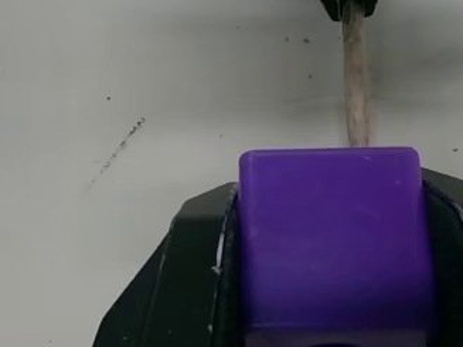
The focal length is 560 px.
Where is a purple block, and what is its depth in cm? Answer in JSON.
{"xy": [337, 249], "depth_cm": 7.8}
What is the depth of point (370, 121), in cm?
11.9
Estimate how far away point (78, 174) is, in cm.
11.7
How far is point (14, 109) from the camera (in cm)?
12.6
